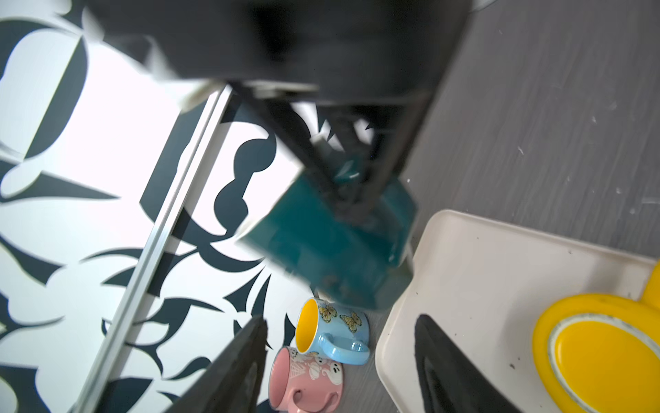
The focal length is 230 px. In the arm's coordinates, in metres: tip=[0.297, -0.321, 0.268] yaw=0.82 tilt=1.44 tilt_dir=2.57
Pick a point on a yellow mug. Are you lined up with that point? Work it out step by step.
Yellow mug: pixel (596, 333)
Going straight down, the gripper lands at: (592, 409)
Offset right in the picture ~ 0.050 m
Offset up in the picture ~ 0.017 m
Picture right, in the arm's axes = (cos(yaw), sin(yaw)) = (cos(0.82), sin(0.82)) = (0.682, 0.731)
Picture up, in the arm's axes = (-sin(yaw), cos(yaw)) = (-0.731, 0.682)
Move = offset right * picture right + offset up * picture up = 0.050 * (0.682, 0.731) + 0.017 * (-0.731, 0.682) = (0.022, 0.048) m
New position = tip + move = (0.297, -0.321) + (0.022, 0.048) = (0.319, -0.273) m
Length of the move = sqrt(0.022**2 + 0.048**2) = 0.053 m
Lined up (within 0.02 m)? 0.053 >= 0.02, so no
